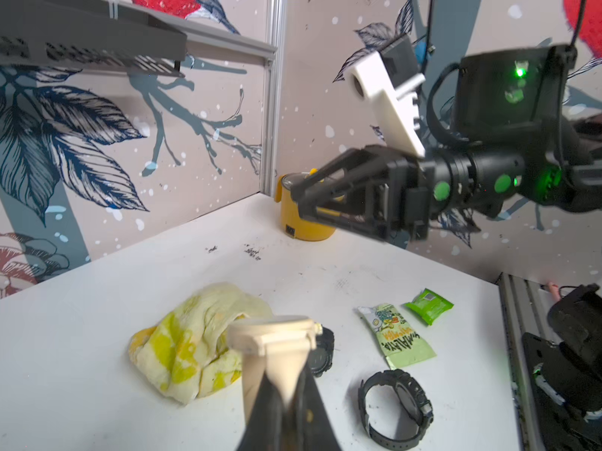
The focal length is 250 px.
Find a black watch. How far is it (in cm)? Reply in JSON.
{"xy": [416, 404], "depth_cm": 29.1}
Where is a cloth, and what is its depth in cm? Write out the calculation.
Pixel: (180, 353)
Opposite edges: (180, 304), (232, 382)
Apparent size = √((232 - 180)² + (382 - 304)²) = 94 px
Actual size ≈ 12.1 cm
Distance from the camera = focal length × actual size / apparent size = 250 × 12.1 / 94 = 32.2 cm
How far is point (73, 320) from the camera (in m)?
0.39
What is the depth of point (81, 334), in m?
0.37
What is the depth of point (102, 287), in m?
0.45
